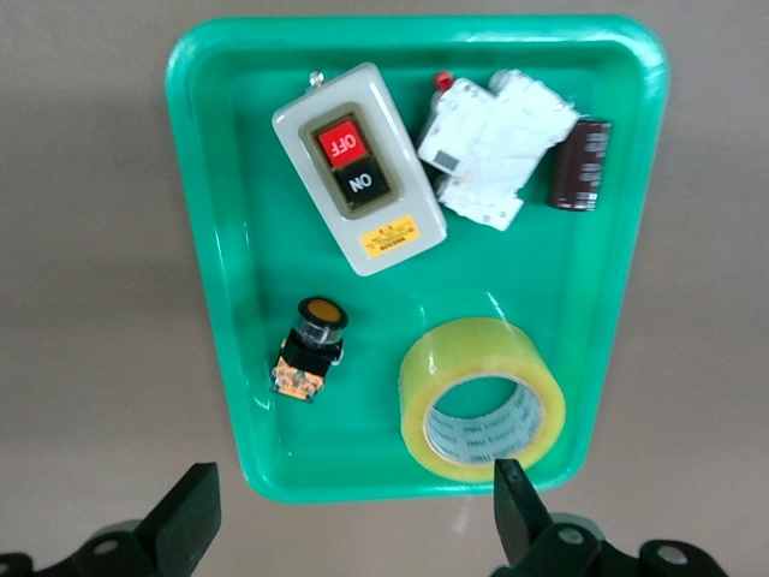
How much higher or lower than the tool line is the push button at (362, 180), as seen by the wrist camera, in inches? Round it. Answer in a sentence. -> That's 4 inches up, gripper frame.
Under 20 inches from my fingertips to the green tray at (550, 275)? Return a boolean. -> True
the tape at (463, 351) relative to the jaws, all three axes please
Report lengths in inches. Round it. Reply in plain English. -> 2 inches to the right, 0 inches up and 5 inches forward, relative to the hand.
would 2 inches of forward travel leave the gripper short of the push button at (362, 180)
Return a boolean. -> True
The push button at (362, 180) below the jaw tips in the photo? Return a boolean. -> False.
